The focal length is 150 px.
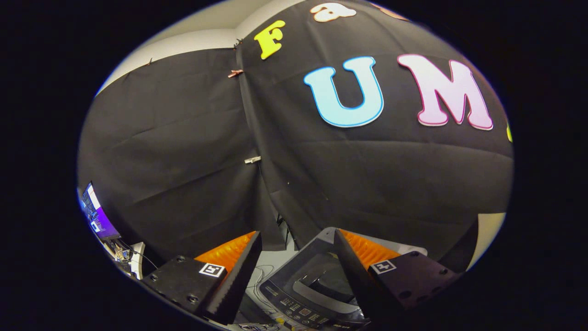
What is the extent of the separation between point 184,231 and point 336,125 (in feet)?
3.430

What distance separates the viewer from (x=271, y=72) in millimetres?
661

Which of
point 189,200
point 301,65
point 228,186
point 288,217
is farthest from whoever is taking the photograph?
point 288,217

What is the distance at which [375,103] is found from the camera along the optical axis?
1.428 ft

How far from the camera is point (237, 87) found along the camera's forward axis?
820mm

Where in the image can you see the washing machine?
[307, 294]

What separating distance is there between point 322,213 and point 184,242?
0.897 m

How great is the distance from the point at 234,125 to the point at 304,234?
0.985m

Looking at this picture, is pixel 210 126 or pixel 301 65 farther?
pixel 210 126

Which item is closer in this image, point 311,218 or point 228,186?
point 228,186

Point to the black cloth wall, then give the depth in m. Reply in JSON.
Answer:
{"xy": [193, 151], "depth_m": 0.673}

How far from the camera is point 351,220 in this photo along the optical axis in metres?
0.712

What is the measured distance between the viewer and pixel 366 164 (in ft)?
1.828

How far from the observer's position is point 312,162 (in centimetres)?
74.1

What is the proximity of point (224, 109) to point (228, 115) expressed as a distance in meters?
0.058

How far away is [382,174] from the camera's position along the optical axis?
0.524m

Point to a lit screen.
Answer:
[97,214]

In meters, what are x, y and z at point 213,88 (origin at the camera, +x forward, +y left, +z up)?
(0.714, 0.547, 0.616)

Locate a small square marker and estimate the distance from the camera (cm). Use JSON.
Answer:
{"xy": [212, 270], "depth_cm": 6.0}

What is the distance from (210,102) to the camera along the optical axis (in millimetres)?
716

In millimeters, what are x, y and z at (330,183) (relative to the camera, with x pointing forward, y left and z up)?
(717, -155, -66)
